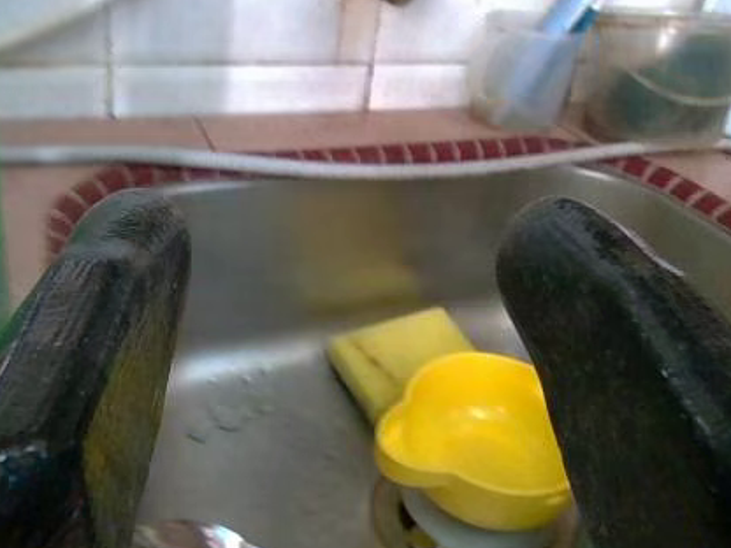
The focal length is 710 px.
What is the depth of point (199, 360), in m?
0.452
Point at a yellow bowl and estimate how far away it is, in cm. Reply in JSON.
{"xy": [468, 436], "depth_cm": 40.3}
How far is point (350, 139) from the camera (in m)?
0.482
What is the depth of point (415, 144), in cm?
48.4
